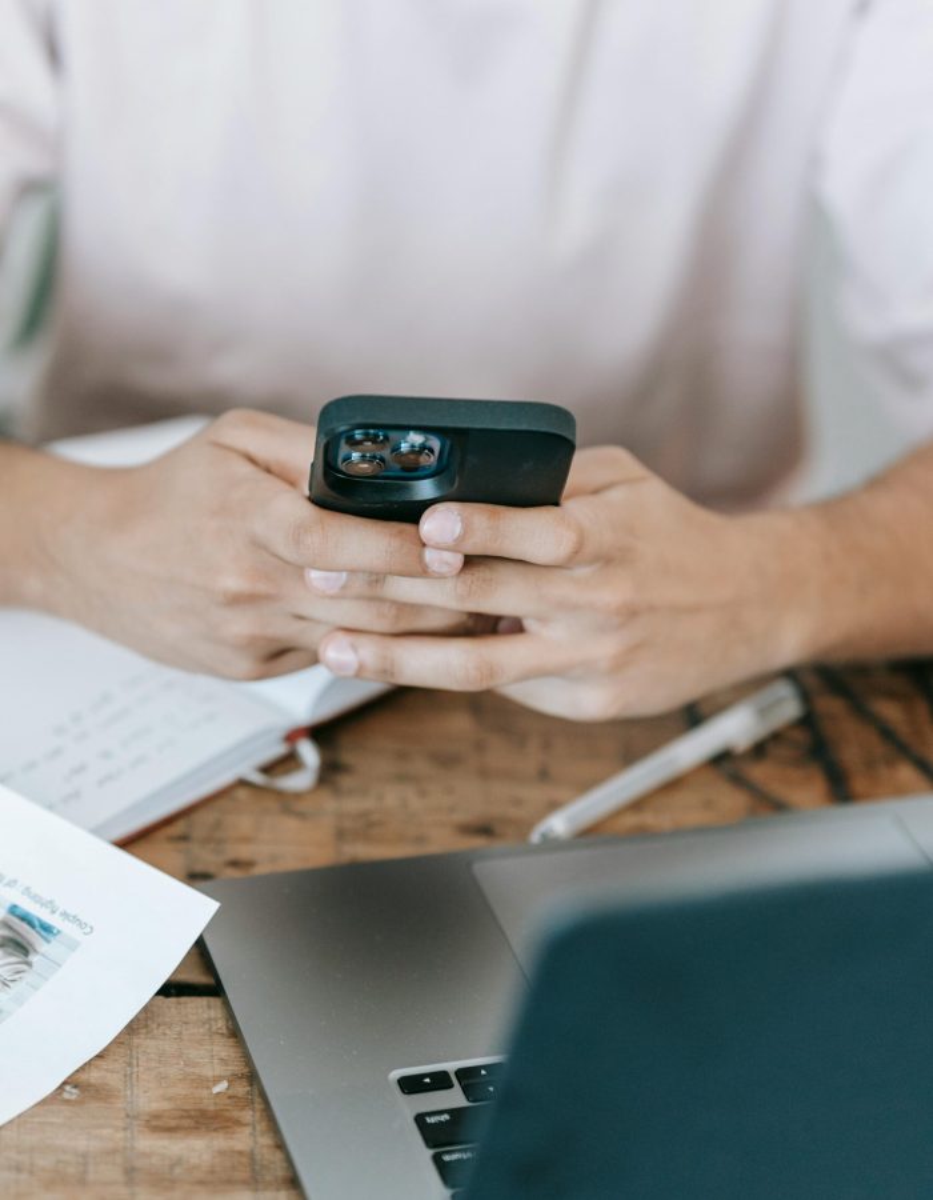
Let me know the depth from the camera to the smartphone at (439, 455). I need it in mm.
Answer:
598 mm
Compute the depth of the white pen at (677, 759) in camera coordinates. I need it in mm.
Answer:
734 mm
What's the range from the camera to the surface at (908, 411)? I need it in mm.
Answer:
934 mm
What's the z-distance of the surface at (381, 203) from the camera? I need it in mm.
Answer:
888 mm
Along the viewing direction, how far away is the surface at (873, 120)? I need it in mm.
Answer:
889 mm
